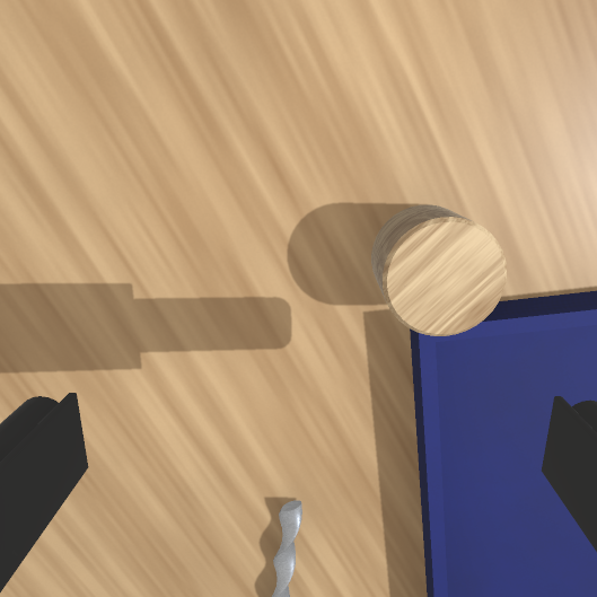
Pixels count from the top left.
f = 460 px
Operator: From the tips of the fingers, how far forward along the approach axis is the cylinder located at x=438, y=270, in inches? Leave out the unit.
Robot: 1.5
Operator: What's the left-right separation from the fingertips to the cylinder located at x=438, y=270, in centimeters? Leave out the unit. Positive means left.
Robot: -3.5
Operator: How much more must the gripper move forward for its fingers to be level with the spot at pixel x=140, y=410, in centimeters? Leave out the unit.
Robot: 6.9
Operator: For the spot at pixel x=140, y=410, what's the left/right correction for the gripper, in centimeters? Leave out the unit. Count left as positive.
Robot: 6.8
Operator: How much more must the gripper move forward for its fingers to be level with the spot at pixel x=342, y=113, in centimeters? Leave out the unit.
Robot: 7.0
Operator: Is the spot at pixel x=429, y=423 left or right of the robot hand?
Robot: right
